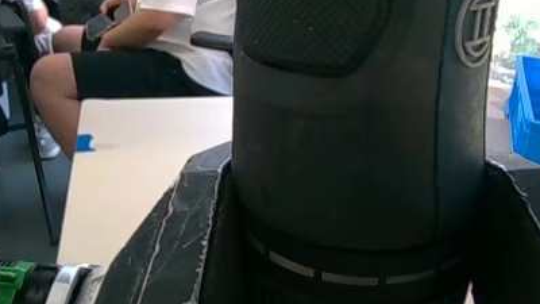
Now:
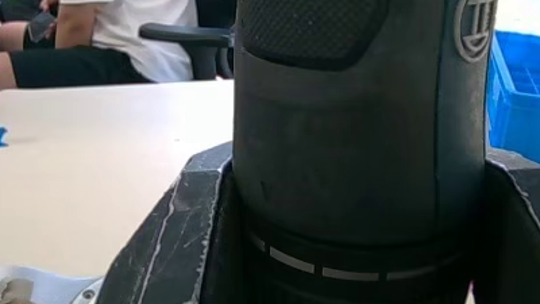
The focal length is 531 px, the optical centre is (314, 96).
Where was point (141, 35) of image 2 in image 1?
[192, 42]
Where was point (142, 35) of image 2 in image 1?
[193, 42]
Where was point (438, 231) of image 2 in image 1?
on the gripper
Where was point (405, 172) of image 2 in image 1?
on the gripper
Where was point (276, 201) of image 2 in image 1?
on the gripper
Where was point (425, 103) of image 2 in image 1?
on the gripper
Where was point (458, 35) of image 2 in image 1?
on the gripper
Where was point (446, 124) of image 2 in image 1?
on the gripper
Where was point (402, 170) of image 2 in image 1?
on the gripper
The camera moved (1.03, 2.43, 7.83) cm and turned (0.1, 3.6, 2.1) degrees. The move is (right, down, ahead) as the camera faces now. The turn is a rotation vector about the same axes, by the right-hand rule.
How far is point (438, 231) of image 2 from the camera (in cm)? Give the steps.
In image 1: it moves with the camera, so can't triangulate
Depth by eye ≈ 7.2 cm
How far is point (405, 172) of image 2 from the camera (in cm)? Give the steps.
In image 1: it moves with the camera, so can't triangulate
Depth by eye ≈ 6.7 cm
